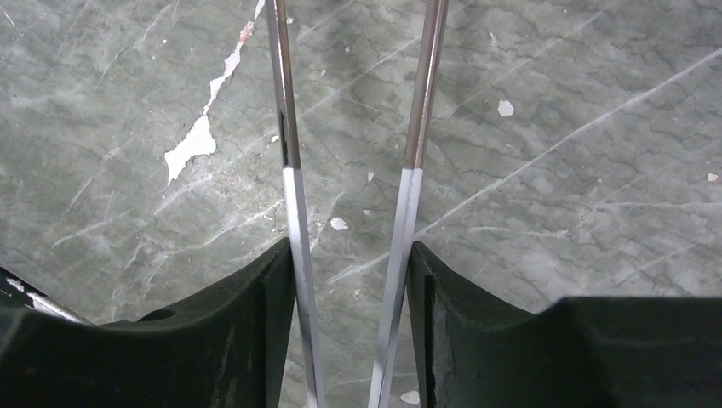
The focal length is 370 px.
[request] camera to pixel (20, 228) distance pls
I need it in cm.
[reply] Roughly 20.1 cm.
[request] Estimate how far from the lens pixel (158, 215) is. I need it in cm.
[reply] It's about 19.2 cm away.
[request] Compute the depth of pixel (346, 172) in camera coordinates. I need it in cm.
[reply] Maybe 17.8 cm.
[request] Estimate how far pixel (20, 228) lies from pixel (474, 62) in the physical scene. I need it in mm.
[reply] My estimate is 253 mm.
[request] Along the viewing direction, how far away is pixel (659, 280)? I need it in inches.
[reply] About 7.0 in.
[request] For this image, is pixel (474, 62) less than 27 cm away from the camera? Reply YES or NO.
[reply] YES.
